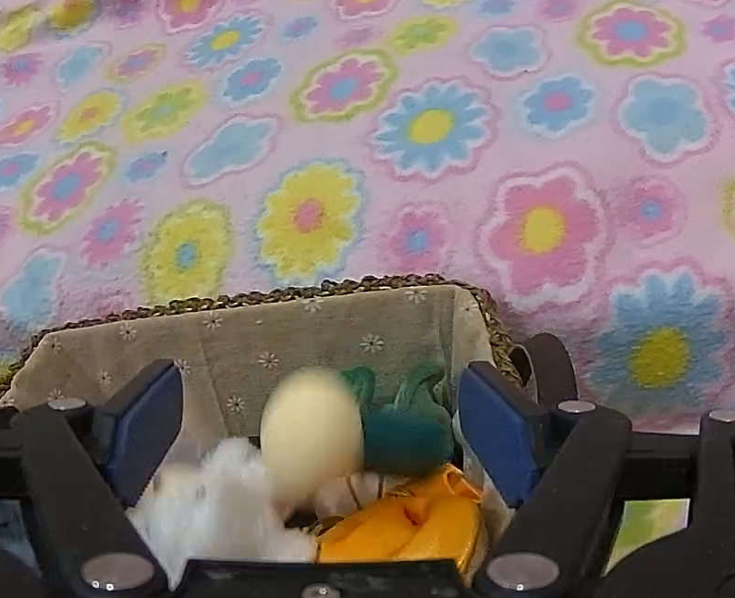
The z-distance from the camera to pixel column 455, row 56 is 0.404m.
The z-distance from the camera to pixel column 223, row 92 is 0.449m.
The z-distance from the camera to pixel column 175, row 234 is 0.346m.
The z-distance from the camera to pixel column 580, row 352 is 0.279m.
